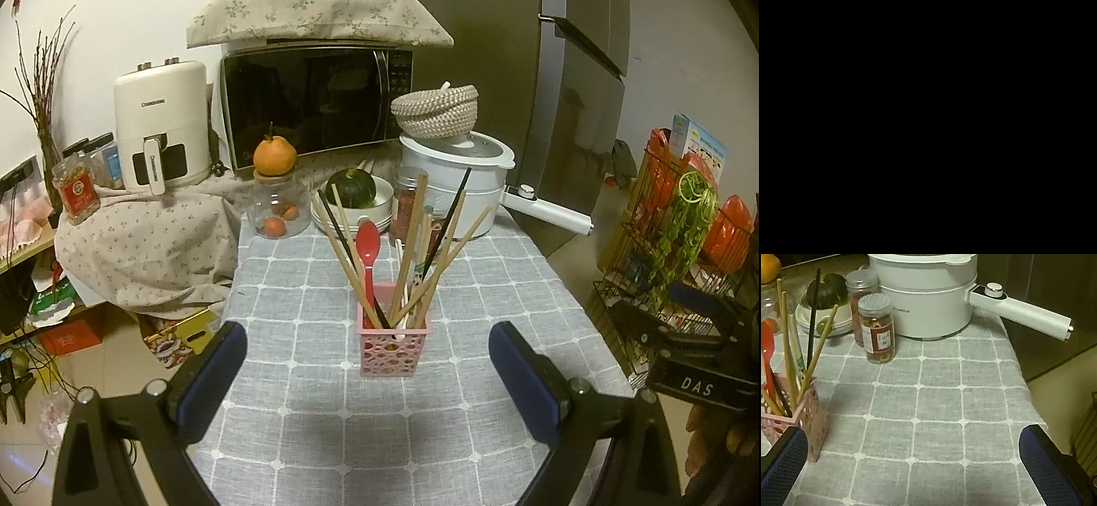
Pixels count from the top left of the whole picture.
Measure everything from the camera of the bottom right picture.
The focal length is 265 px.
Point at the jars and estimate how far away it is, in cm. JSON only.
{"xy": [876, 329], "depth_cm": 44.1}
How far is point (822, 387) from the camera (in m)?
0.44
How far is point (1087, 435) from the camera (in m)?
0.54
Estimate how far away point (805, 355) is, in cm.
50.9
